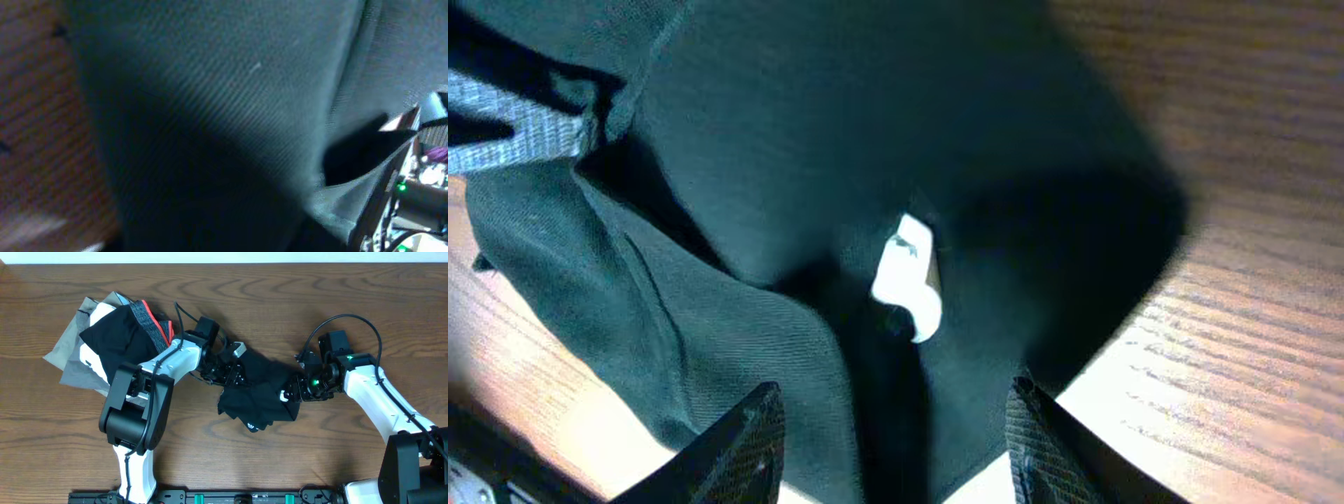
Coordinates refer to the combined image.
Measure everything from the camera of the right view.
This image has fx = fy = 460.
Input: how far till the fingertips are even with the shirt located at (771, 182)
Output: 7.3 centimetres
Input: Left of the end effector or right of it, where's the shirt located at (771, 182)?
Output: Left
